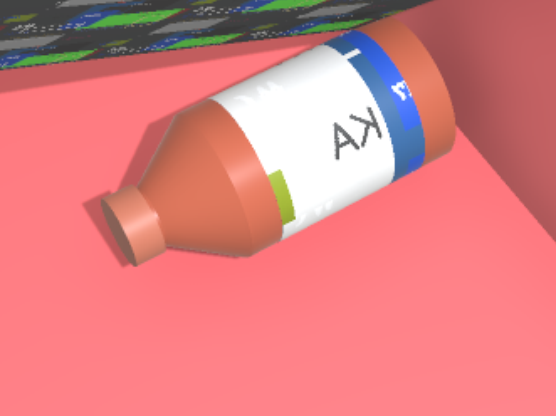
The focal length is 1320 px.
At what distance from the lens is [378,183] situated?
1.751 feet

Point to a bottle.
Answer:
(288, 146)

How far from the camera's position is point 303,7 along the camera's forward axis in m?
0.453

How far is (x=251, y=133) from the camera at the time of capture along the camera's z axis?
0.505 meters

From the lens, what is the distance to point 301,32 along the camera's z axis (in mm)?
522
